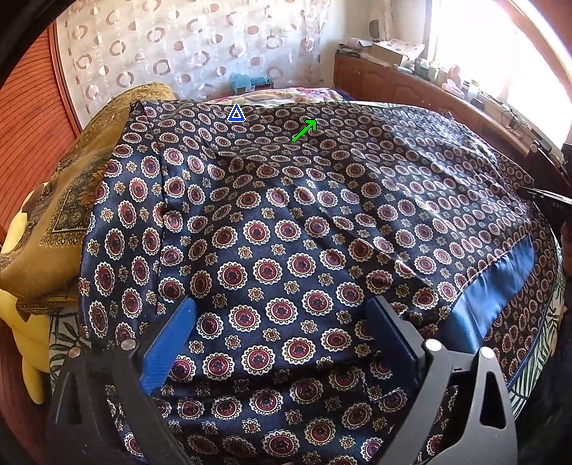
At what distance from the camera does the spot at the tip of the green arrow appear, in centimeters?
23 cm
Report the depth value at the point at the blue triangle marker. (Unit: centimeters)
23 cm
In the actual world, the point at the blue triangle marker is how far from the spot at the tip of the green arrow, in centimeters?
9 cm
